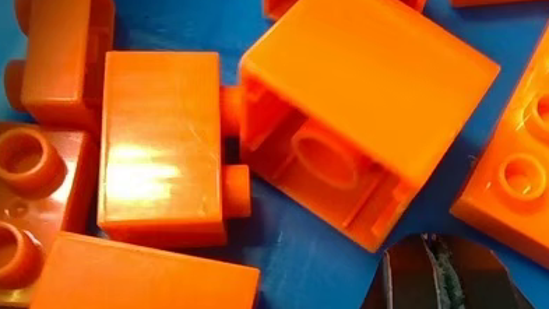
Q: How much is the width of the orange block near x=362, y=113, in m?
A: around 0.033 metres
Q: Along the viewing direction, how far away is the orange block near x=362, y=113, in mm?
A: around 82 millimetres
